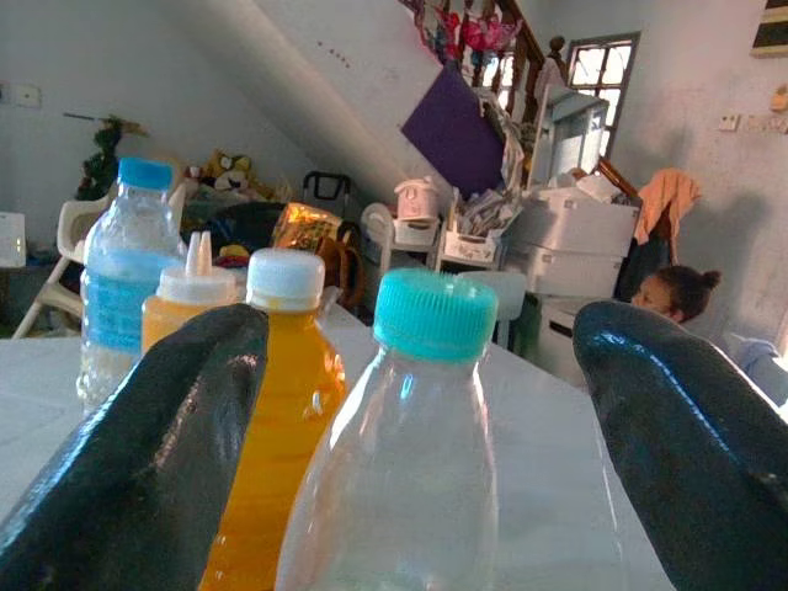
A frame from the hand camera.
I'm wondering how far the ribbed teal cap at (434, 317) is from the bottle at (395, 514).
0.047 m
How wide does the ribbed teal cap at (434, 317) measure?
0.029 m
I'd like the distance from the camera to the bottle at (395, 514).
0.116 m
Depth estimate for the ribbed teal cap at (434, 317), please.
0.116 m
